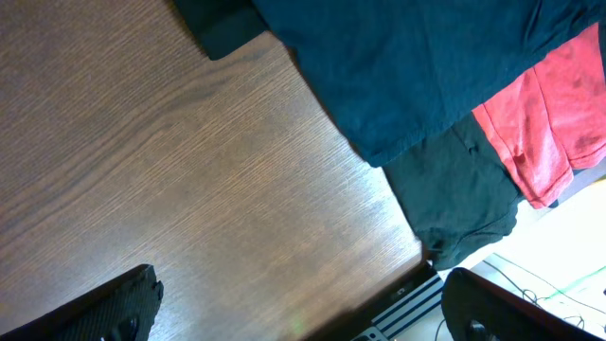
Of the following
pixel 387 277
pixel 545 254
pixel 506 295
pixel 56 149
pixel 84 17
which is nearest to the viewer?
pixel 506 295

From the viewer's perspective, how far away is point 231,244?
314 millimetres

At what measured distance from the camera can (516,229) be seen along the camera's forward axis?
39.7cm

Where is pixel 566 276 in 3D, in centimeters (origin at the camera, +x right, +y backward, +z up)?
(40.3, -46.0, -16.1)

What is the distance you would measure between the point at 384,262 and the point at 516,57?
25.5 centimetres

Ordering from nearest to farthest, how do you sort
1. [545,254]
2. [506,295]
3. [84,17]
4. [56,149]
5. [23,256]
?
[506,295], [84,17], [56,149], [23,256], [545,254]

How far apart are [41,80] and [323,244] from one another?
0.945 ft

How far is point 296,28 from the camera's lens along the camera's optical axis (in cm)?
23.8

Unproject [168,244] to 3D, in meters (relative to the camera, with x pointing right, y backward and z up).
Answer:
(-0.129, -0.298, -0.073)

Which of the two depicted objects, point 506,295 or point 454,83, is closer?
point 506,295

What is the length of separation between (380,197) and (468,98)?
0.13m

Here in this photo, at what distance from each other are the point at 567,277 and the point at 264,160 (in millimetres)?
501

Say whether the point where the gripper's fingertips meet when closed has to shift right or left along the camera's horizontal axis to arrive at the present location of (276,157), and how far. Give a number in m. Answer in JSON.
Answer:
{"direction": "left", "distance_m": 0.023}

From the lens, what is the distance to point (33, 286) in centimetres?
28.3

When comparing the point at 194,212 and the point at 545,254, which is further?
the point at 545,254

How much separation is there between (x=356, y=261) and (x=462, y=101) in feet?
0.68

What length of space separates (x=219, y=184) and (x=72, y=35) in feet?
0.51

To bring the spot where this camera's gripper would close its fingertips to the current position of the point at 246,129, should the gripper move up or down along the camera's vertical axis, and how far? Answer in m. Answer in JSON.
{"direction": "up", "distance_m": 0.070}

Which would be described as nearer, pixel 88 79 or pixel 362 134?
pixel 88 79

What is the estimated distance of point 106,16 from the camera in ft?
0.72

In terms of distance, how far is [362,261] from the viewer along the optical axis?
0.36 m

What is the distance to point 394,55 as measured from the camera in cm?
25.6

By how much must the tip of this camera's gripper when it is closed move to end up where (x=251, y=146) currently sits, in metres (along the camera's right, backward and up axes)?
(-0.044, -0.186, 0.056)

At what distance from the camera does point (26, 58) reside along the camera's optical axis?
8.58 inches

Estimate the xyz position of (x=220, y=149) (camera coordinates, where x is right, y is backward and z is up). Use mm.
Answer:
(-72, -275, 18)

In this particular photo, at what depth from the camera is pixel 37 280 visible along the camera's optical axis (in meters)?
0.28

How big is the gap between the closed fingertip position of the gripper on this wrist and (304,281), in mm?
278
